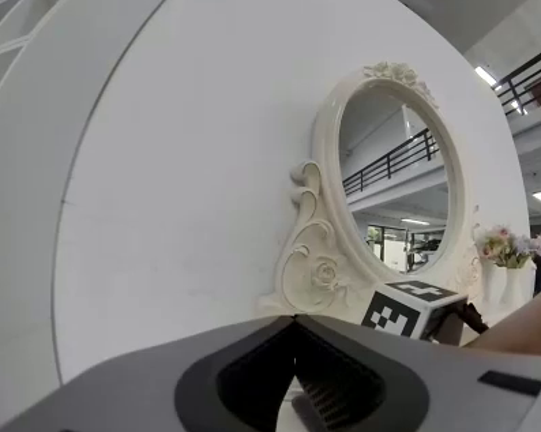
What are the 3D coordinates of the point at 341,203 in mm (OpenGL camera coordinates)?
(149, 26, -415)

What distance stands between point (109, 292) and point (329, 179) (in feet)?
1.733

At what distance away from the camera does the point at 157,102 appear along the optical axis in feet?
1.434

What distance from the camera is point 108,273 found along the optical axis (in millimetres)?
376

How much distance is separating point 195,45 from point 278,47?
24.1cm

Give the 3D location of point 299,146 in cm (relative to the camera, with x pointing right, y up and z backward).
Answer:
(6.6, 16.6, -46.9)

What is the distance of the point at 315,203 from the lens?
1.364ft

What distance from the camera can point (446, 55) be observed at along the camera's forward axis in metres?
0.677

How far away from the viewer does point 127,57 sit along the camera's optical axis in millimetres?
442

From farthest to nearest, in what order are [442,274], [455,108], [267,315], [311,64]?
1. [455,108]
2. [311,64]
3. [442,274]
4. [267,315]

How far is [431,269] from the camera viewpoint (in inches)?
17.67

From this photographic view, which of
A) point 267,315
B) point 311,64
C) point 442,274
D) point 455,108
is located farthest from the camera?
point 455,108

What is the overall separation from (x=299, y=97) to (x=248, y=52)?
205 millimetres

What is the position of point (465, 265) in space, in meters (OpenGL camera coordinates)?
(0.581, -0.154, -0.455)

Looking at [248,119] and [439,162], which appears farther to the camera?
[439,162]

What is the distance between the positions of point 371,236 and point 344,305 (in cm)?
18.1

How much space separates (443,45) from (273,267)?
1445mm

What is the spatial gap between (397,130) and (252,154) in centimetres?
46.8

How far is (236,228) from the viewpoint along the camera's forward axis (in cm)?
42.7

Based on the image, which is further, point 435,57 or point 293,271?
point 435,57

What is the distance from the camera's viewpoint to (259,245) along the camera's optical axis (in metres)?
0.428

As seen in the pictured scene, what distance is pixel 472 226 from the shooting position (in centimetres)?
47.8

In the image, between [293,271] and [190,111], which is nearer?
[293,271]
